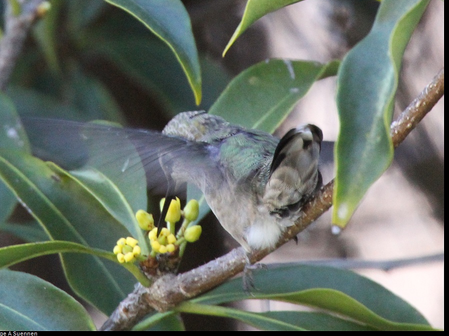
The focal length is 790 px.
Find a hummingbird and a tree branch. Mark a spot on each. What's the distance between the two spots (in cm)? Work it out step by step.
Hummingbird: at (213, 165), depth ≈ 28.2 cm
Tree branch: at (236, 258), depth ≈ 24.0 cm
Offset in the image plane ≈ 2.9 cm
Depth offset = 28.2 - 24.0 = 4.2 cm
Total distance = √(offset in the image plane² + depth offset²) = √(2.9² + 4.2²) = 5.1 cm
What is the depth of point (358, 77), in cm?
21.4
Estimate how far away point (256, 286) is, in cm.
28.3
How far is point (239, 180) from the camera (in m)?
0.277
